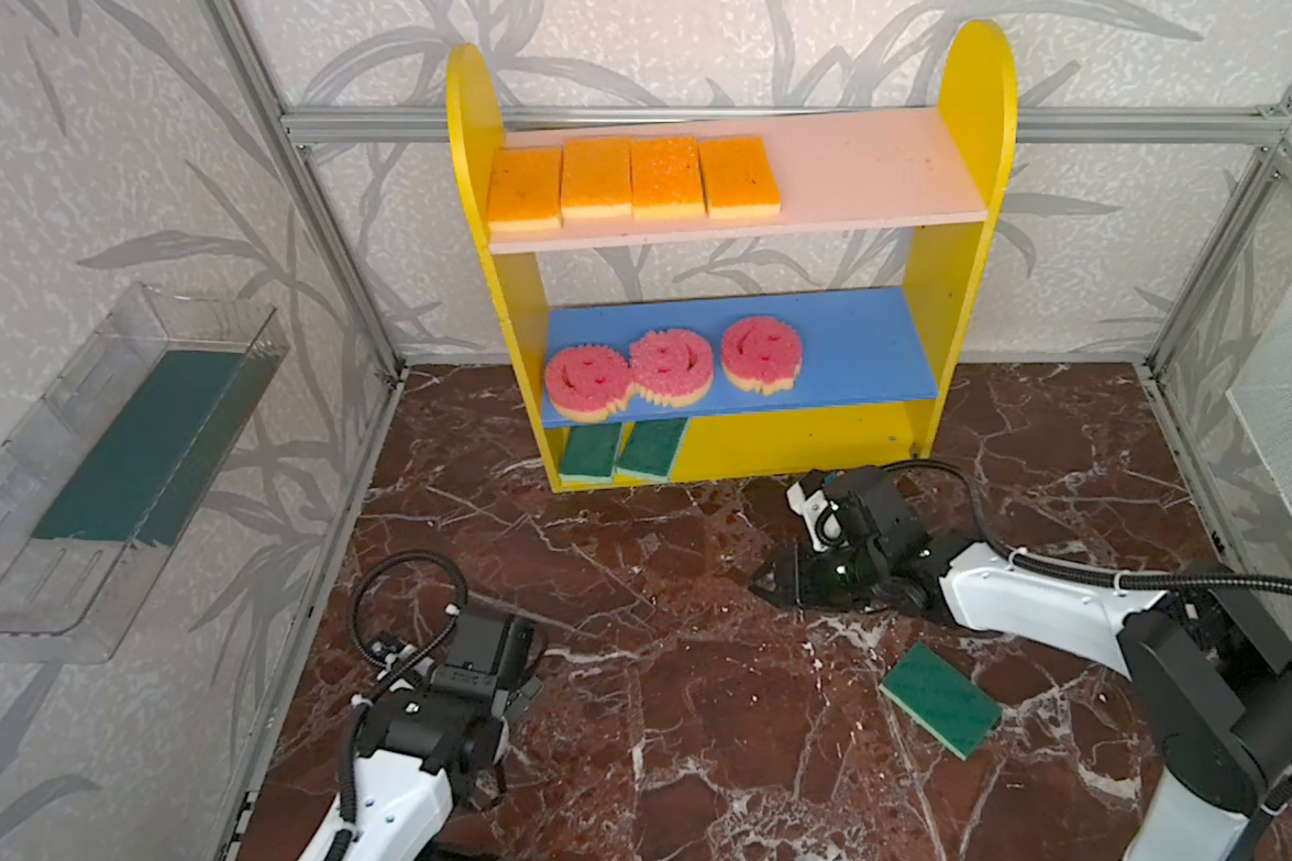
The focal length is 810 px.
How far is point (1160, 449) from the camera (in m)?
1.140
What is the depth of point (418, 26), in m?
0.893
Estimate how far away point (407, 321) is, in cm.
121.8
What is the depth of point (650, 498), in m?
1.080
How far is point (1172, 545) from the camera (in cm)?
103.5
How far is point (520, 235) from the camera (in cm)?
78.0
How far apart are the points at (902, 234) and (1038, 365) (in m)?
0.317
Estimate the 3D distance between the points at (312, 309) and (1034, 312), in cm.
102.9
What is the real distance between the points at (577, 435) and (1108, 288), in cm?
80.2
